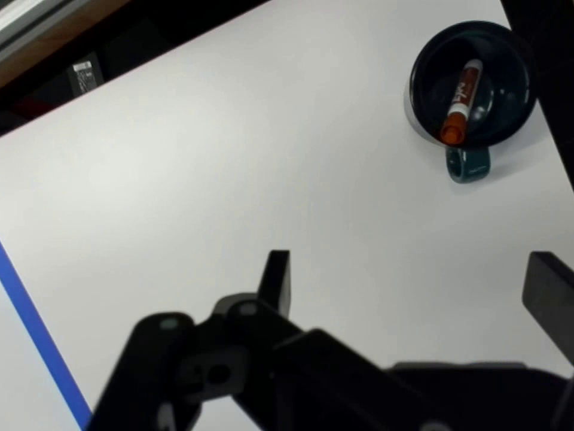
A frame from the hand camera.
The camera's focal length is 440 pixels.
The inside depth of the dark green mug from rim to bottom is 8.3 centimetres.
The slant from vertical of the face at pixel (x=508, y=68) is 3 deg.
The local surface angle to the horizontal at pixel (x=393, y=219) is 0 deg.
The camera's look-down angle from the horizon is 78 deg.
